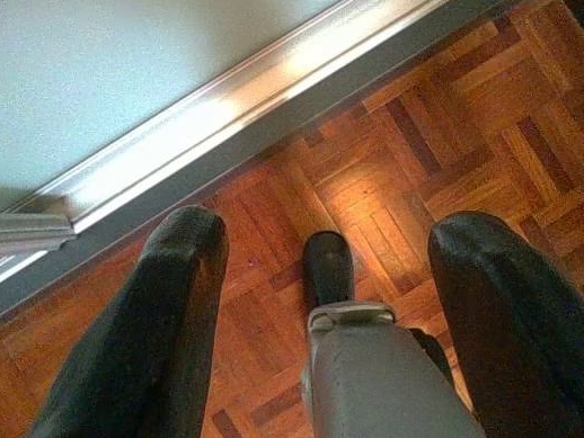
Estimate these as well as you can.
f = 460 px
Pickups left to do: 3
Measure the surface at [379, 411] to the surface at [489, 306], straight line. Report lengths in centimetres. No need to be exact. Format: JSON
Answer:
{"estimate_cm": 12}
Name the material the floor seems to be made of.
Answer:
Wood
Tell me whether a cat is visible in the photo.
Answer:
No, there is no cat in the photo.
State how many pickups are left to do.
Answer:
There are 3 pickups left to do.
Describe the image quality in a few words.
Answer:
Grainy, with uneven lighting
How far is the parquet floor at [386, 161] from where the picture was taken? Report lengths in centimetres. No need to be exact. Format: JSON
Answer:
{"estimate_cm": 65}
